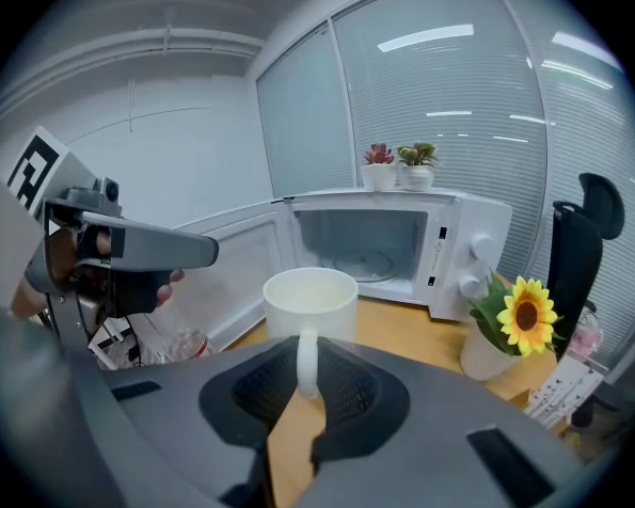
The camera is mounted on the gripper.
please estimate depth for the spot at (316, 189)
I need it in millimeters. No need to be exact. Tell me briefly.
Approximately 1305mm.

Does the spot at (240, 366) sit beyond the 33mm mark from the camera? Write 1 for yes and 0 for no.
1

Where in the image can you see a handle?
(306, 358)

